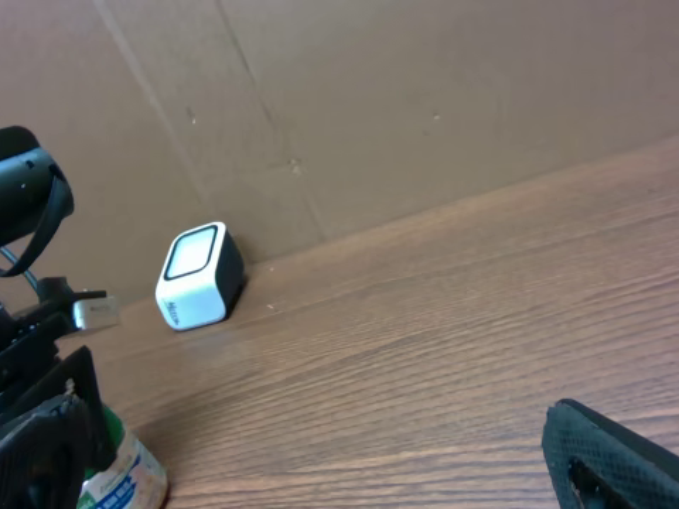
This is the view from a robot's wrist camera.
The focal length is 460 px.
Query: Roughly how far is the spot at (450, 135) from the spot at (71, 221) in the actual scene?
Result: Around 586 mm, point to point.
Query: Would you say the spot at (211, 204) is behind the spot at (536, 308), depth-wise, from the camera's view? True or false?
Result: true
Query: Camera-to-spot at (579, 110) range?
Result: 538 mm.
Query: From the camera, how far is the spot at (450, 135)?
Result: The camera is 570 mm from the spot at (450, 135).
Query: Estimate how far from the lens the spot at (504, 275) is.
Result: It's 430 mm away.
Query: Find the depth of the spot at (71, 221).
Result: The depth is 711 mm.
Query: Is the camera more than 300 mm away from the spot at (112, 160)? True or false?
Result: true
